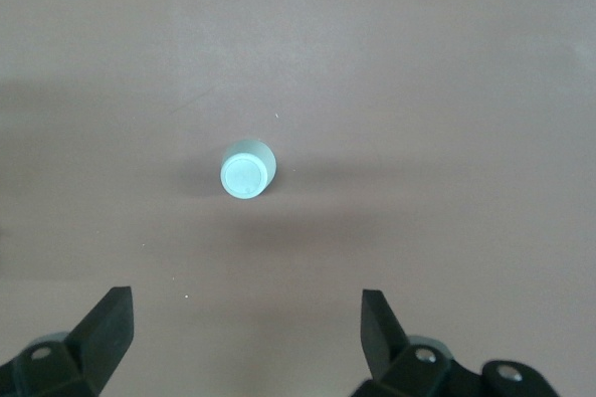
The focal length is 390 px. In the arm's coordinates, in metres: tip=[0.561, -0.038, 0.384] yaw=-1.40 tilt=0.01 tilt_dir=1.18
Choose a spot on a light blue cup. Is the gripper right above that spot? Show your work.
Light blue cup: at (248, 168)
Where the gripper would land: (268, 179)
Gap right in the picture ≈ -0.023 m
Gap up in the picture ≈ 0.015 m
Picture right, in the arm's axes = (cos(yaw), sin(yaw)) = (cos(-1.40), sin(-1.40)) = (0.170, -0.985)
Picture up, in the arm's axes = (-sin(yaw), cos(yaw)) = (0.985, 0.170)
Move = gap right × picture right + gap up × picture up = -0.023 × (0.170, -0.985) + 0.015 × (0.985, 0.170) = (0.011, 0.025) m
New position = tip + move = (0.561, -0.038) + (0.011, 0.025) = (0.572, -0.013) m
Distance to move = √(0.011² + 0.025²) = 0.027 m
Lined up (within 0.02 m)? 0.027 ≥ 0.02, so no
